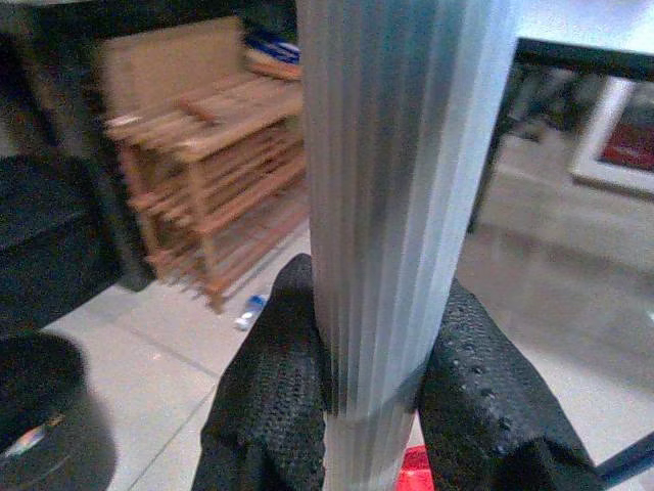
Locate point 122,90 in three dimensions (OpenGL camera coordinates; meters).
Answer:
(-0.451, 0.335, -0.899)

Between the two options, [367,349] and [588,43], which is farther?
[588,43]

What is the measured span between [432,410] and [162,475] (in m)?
0.868

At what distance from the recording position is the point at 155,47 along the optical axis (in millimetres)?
941

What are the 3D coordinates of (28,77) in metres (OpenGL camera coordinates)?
(-0.691, 0.384, -0.950)

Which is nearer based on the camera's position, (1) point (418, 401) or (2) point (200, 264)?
(1) point (418, 401)

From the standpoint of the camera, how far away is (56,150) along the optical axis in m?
1.048

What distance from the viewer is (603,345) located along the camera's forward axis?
99.2 centimetres

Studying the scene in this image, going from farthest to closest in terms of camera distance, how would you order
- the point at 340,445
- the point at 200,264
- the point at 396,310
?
the point at 200,264
the point at 340,445
the point at 396,310

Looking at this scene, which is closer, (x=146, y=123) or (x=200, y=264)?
(x=146, y=123)

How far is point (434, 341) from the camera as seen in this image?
6.9 cm

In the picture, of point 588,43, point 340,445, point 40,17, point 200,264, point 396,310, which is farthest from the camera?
point 200,264

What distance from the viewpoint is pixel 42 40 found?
2.652 feet

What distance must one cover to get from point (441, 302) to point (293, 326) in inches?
0.98

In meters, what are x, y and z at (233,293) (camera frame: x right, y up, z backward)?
(-0.253, -0.126, -1.093)

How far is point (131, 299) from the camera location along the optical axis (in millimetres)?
1063

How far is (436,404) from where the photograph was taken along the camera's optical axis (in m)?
0.066

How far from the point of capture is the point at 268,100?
3.285 ft

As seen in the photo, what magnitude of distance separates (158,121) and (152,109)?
6.5 centimetres

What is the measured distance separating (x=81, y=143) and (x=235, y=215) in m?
0.349

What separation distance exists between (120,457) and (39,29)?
2.737ft

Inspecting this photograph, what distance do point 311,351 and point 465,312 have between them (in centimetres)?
2.8

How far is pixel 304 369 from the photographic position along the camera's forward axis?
64 millimetres
